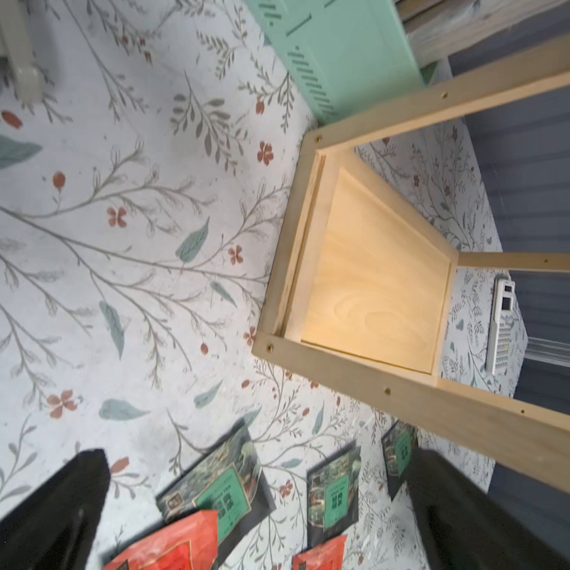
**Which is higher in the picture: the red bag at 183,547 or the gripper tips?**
the gripper tips

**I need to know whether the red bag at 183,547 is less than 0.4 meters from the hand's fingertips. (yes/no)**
yes

